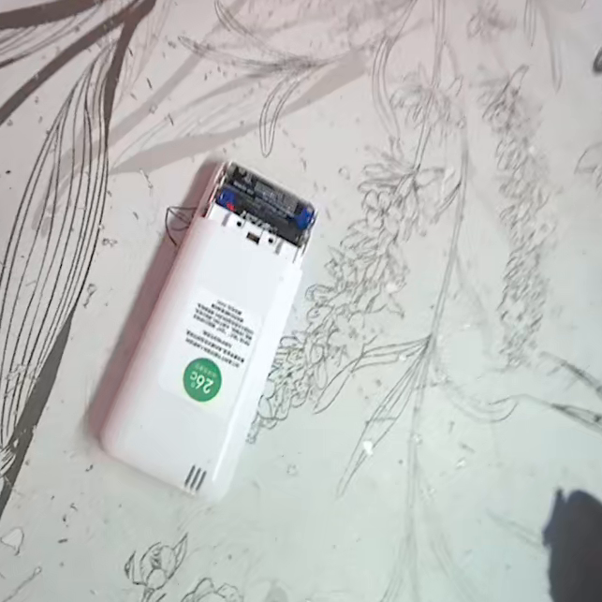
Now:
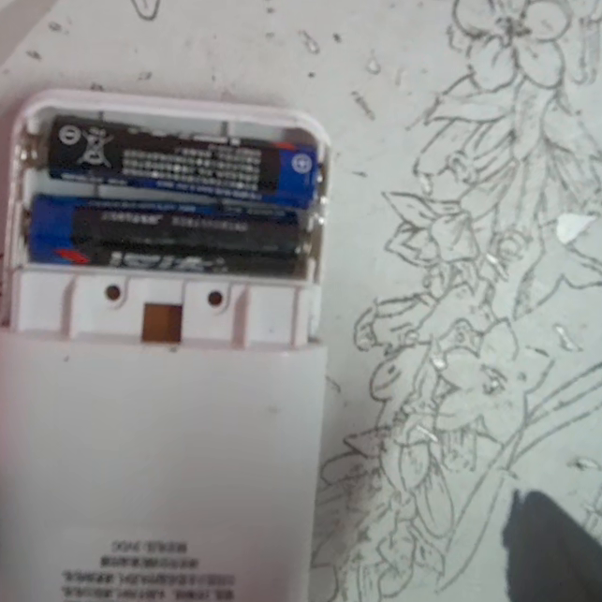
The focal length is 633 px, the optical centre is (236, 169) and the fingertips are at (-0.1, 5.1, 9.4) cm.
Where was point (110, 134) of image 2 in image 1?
[253, 176]
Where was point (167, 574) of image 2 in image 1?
[231, 320]
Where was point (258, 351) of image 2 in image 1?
[282, 259]
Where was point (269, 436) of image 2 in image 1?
[277, 287]
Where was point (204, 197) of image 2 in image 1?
[275, 208]
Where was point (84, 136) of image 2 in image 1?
[246, 173]
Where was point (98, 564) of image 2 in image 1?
[210, 305]
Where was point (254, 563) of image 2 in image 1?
[262, 329]
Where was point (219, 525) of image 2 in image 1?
[254, 310]
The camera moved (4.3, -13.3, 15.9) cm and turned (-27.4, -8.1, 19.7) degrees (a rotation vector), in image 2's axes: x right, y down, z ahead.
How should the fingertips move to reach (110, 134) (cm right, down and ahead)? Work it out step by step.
In image 1: (253, 176)
Lens distortion: small
Without the rotation = (253, 176) rotated by (27.4, 8.1, -19.7) degrees = (295, -171)
Disparity in y = -171 - 134 = -305 px
Pixels from centre = -171 - 169 = -340 px
Depth = (focal length × move down - pixels from centre × move ahead) / disparity = (633 × (-13.3) - (-340) × 15.9) / (-305) = (-8418.9 - (-5406)) / (-305) = -3012.9 / (-305) = 9.9 cm
Right of the camera = (x - centre x) × depth / focal length = (110 - 236) × 9.9 / 633 = -2.0 cm
Down from the camera = (y - centre y) × depth / focal length = (134 - 169) × 9.9 / 633 = -0.5 cm
Offset = (right, down, depth) - fingertips = (-2.0, -0.5, 9.9) - (-0.1, 5.1, 9.4) = (-1.9, -5.6, 0.5) cm
Would the fingertips close on that exact spot? no
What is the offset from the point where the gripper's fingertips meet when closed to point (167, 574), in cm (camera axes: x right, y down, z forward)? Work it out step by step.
In image 1: (231, 320)
Lens distortion: small
Without the rotation = (231, 320) rotated by (27.4, 8.1, -19.7) degrees = (320, -6)
Disparity in y = -6 - 574 = -580 px
Pixels from centre = -6 - 169 = -175 px
Depth = (focal length × move down - pixels from centre × move ahead) / disparity = (633 × (-13.3) - (-175) × 15.9) / (-580) = (-8418.9 - (-2782.5)) / (-580) = -5636.4 / (-580) = 9.7 cm
Right of the camera ≈ -1.1 cm
Down from the camera ≈ 5.8 cm
Offset = (right, down, depth) - fingertips = (-1.1, 5.8, 9.7) - (-0.1, 5.1, 9.4) = (-1.0, 0.7, 0.3) cm
Would the fingertips close on that exact spot? yes
